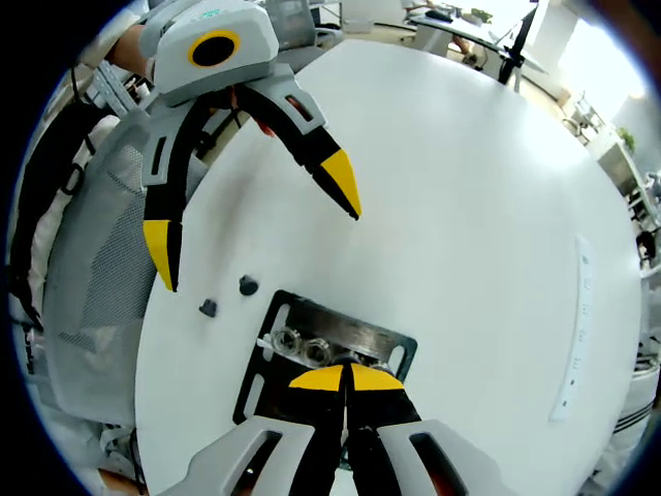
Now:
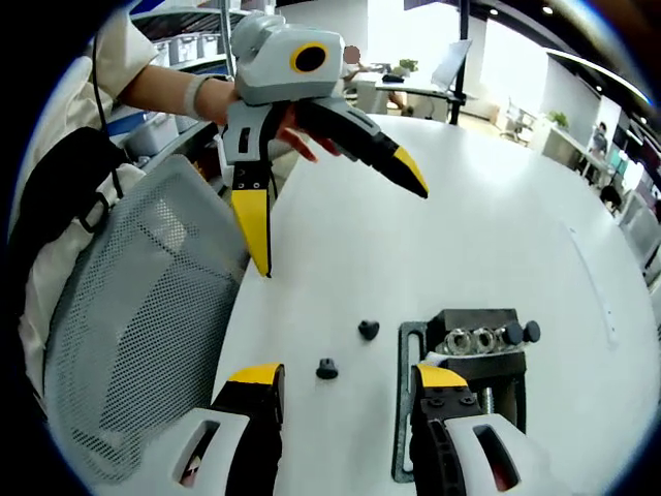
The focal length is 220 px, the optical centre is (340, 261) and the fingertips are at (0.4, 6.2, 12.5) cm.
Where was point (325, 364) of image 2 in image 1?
[207, 304]
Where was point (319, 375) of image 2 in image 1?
[201, 311]
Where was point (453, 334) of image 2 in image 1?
[287, 333]
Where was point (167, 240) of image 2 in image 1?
[131, 179]
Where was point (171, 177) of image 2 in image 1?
[132, 127]
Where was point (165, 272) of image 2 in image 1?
[128, 206]
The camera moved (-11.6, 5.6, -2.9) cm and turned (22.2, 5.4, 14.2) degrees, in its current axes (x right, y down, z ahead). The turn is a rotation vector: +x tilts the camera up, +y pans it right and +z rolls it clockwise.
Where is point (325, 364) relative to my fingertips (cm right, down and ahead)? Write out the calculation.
Match in image 1: (207, 304)
Lens distortion: too large to triangulate
Estimated depth ≈ 17.1 cm
Right of the camera ≈ -1.2 cm
Down from the camera ≈ 8.7 cm
From the fingertips = (right, down, depth) − fingertips = (-1.2, 8.7, 17.1) − (0.4, 6.2, 12.5) = (-1.6, 2.5, 4.6) cm
If I closed now, would that point be between the fingertips? no
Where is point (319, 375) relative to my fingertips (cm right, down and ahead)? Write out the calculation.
Match in image 1: (201, 311)
Lens distortion: too large to triangulate
Estimated depth ≈ 17.0 cm
Right of the camera ≈ -1.8 cm
Down from the camera ≈ 9.8 cm
From the fingertips = (right, down, depth) − fingertips = (-1.8, 9.8, 17.0) − (0.4, 6.2, 12.5) = (-2.2, 3.6, 4.5) cm
If I closed now, would that point be between the fingertips? no
